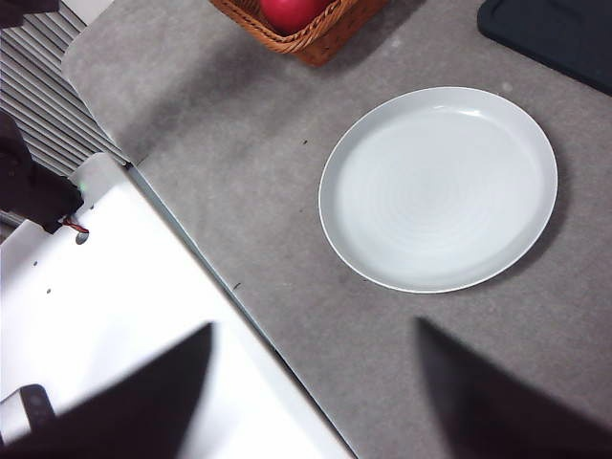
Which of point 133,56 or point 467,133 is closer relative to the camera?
point 467,133

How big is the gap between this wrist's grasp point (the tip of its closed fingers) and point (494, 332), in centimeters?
22.6

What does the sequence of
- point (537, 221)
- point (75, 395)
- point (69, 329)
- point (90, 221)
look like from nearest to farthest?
1. point (537, 221)
2. point (75, 395)
3. point (69, 329)
4. point (90, 221)

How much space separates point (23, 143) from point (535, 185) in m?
0.486

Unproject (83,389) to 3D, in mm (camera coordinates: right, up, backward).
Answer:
(-223, -157, -420)

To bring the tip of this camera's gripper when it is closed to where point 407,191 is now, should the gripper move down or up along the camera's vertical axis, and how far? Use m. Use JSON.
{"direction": "up", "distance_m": 0.061}

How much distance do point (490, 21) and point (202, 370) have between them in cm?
42.2

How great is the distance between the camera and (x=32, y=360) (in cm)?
45.9

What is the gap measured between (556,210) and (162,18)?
1.888 ft

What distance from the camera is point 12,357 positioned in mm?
472

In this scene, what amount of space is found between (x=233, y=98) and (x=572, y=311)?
39.7 cm

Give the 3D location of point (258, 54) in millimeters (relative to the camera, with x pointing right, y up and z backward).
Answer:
(-65, 206, -514)

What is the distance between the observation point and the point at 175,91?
0.547m

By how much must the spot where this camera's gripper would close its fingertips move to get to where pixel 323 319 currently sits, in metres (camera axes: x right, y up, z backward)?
(0.007, -0.046, -0.233)

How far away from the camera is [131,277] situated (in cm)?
45.1

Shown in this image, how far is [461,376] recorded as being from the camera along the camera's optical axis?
0.086m

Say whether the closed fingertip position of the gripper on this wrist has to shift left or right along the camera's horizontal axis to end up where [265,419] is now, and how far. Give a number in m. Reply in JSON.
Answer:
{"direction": "left", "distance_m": 0.039}

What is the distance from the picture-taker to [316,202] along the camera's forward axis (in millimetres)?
404

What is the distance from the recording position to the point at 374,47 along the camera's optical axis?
45.0cm

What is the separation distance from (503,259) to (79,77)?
0.636m

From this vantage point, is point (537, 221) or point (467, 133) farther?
point (467, 133)

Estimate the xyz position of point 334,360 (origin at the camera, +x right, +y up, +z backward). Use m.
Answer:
(0.016, -0.105, -0.340)

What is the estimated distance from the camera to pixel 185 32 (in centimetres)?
58.8

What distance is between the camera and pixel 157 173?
0.500 meters

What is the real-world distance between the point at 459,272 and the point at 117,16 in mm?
650

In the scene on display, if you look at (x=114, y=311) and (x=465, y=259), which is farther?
(x=114, y=311)

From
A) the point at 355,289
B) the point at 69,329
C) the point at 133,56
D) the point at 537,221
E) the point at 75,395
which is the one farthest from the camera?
the point at 133,56
